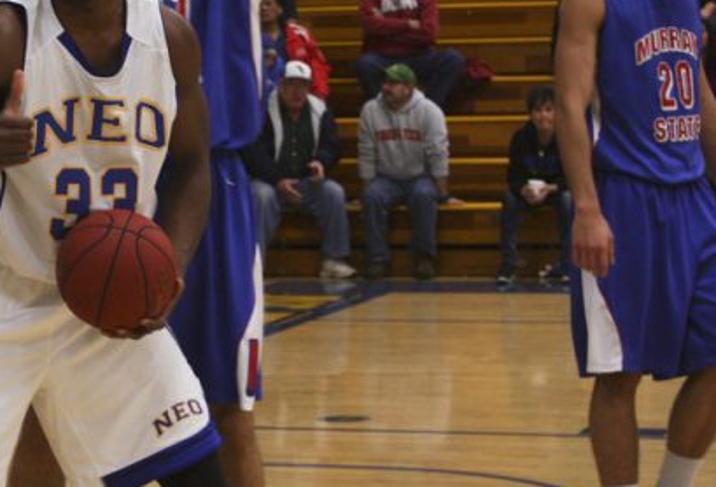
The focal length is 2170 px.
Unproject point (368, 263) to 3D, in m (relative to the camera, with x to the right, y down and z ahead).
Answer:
(0.06, 0.12, 13.03)

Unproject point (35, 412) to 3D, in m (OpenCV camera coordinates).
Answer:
(-0.62, 0.32, 4.13)

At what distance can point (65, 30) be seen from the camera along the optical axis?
3.87 meters

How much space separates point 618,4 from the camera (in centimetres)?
520

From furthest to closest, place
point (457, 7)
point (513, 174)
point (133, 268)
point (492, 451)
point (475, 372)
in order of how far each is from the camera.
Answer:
point (457, 7)
point (513, 174)
point (475, 372)
point (492, 451)
point (133, 268)

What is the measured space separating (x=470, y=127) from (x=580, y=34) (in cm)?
917

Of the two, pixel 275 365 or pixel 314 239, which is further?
pixel 314 239

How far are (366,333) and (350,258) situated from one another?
2.99 meters

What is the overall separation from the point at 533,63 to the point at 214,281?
10.8m

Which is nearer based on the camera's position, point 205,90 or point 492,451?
point 205,90

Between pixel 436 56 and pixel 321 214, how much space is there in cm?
181

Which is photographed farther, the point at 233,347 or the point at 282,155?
the point at 282,155

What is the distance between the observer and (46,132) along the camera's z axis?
3820 mm

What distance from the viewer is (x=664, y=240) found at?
5.21 m

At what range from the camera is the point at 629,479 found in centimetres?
525

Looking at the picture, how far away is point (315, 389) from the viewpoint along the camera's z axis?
28.5 feet

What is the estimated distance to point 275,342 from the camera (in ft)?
33.2

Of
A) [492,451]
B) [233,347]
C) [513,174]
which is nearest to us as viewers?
[233,347]

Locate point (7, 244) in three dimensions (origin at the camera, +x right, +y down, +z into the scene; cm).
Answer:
(-63, 0, 386)

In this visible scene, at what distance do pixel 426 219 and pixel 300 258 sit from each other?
89 centimetres

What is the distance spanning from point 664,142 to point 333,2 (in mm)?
11035

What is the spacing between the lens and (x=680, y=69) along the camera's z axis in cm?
526

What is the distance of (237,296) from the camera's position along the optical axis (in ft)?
14.4
